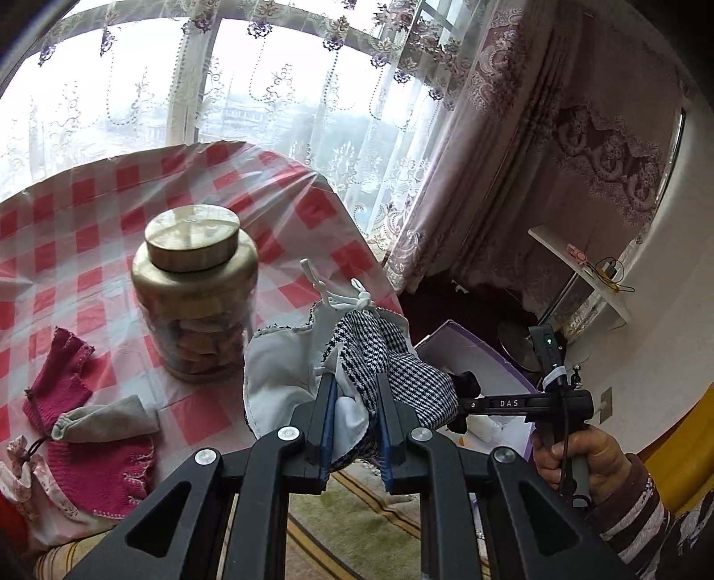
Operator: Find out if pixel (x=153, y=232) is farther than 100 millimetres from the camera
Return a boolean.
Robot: true
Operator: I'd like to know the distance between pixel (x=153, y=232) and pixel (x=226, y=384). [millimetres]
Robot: approximately 189 millimetres
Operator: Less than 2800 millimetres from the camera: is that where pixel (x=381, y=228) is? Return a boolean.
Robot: true
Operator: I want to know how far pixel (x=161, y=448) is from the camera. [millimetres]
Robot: approximately 209 millimetres
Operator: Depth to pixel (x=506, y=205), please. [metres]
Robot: approximately 1.426 metres
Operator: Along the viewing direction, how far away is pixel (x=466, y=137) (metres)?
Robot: approximately 0.880 metres
